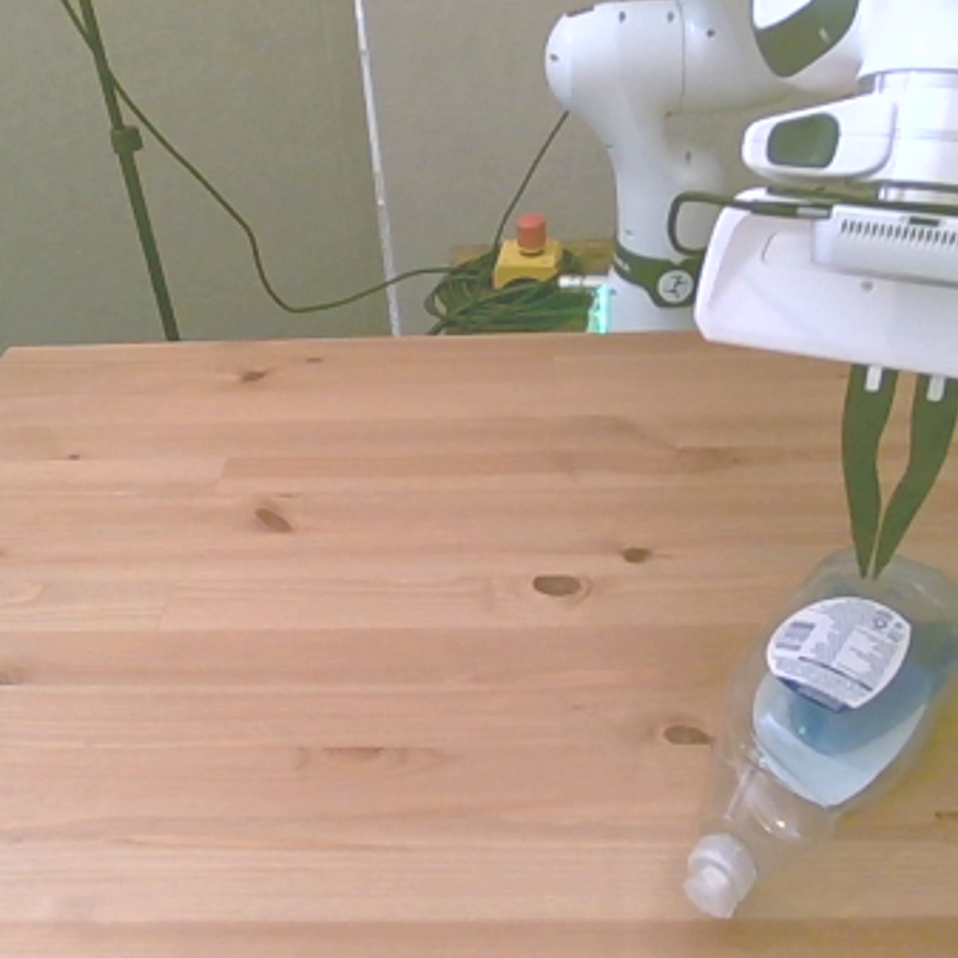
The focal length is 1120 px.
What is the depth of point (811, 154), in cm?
50.2
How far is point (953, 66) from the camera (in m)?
0.465
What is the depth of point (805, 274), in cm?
52.3
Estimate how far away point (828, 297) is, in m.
0.520
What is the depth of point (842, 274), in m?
0.516
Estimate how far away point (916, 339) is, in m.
0.507
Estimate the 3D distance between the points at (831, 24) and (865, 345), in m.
0.150
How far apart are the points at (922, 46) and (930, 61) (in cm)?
0.8
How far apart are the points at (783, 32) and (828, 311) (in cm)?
14.2
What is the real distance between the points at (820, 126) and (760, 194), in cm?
4.0
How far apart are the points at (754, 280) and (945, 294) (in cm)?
8.5
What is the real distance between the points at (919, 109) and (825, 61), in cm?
8.4
